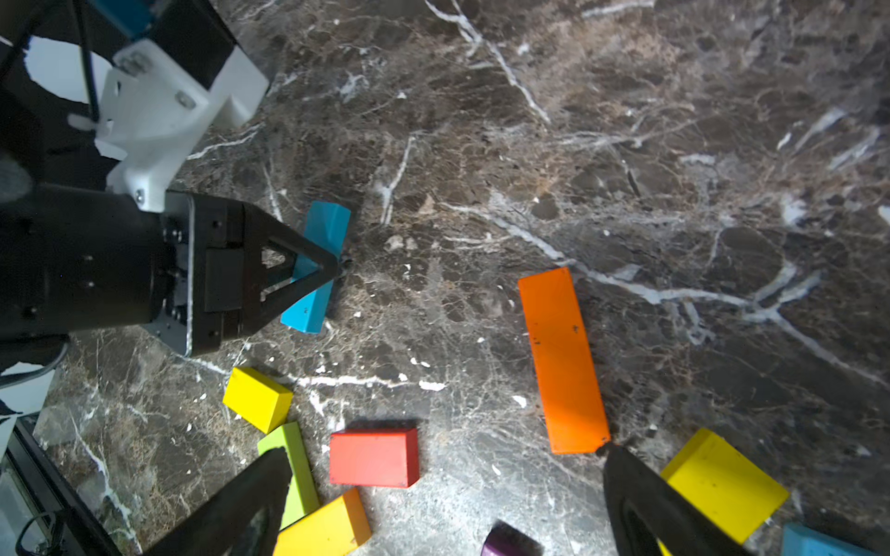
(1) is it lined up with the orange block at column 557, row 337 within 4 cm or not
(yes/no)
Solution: No
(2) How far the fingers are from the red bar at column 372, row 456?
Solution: 12.4 cm
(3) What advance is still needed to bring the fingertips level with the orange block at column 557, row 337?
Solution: 7.7 cm
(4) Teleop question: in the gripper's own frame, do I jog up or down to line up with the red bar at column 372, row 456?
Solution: Down
